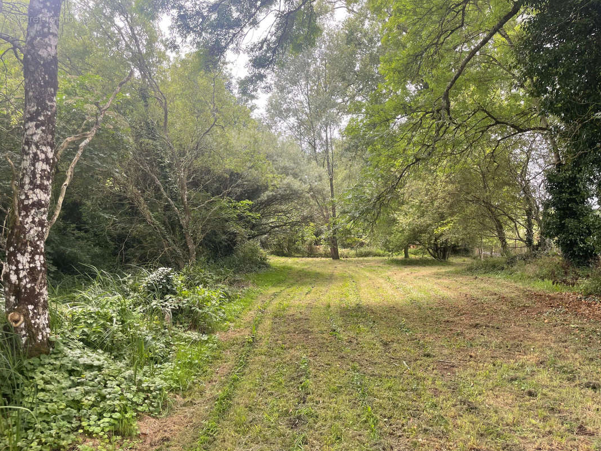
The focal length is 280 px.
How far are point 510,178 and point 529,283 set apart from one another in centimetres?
433

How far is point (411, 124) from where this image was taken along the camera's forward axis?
22.9 ft

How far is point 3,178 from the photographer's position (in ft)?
18.4

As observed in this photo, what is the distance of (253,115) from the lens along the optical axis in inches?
806

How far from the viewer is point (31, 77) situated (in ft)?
9.16

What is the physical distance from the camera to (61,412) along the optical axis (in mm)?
2370

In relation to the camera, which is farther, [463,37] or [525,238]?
[525,238]

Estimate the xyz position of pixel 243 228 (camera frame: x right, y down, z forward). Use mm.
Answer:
(-2411, 111, 11965)

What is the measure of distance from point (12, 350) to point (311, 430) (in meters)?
2.81

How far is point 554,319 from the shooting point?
17.1 feet

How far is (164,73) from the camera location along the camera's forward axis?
8.62 metres

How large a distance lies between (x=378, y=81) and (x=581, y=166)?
9.79 m

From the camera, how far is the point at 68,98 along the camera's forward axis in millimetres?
5915

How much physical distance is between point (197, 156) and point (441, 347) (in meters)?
8.75

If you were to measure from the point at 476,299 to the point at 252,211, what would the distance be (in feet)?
31.2

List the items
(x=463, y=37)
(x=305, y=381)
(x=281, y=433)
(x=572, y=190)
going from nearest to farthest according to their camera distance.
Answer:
(x=281, y=433), (x=305, y=381), (x=463, y=37), (x=572, y=190)

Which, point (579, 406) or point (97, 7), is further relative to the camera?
point (97, 7)

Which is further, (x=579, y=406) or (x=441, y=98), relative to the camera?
(x=441, y=98)

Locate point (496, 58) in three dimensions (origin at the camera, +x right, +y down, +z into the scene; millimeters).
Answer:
(5517, -4713, 7951)

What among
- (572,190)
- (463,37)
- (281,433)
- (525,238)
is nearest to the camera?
(281,433)

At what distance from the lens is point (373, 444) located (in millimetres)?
2315

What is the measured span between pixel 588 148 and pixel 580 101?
3.47 feet

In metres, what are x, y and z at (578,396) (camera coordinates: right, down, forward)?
(2.78, 1.71, 2.82)
